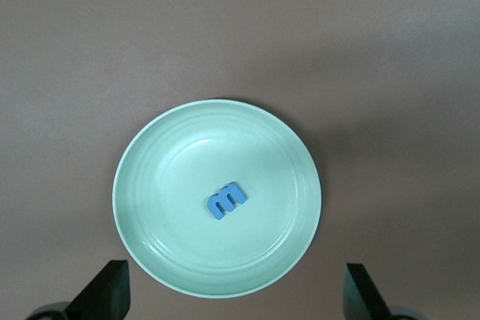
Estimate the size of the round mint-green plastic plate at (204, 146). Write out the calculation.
Physical size ≈ 19.8 cm
Opposite edges: (113, 199), (320, 199)
Size in pixels = 320 − 113 = 207 px
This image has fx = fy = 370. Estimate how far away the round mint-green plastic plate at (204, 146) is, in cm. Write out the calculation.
Depth = focal length × physical size / size in pixels = 370 × 19.8 / 207 = 35.4 cm
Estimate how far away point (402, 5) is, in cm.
35.2
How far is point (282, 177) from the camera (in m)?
0.367
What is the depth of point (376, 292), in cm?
12.6
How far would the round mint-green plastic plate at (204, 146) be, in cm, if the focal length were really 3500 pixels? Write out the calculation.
Depth = focal length × physical size / size in pixels = 3500 × 19.8 / 207 = 334.8 cm
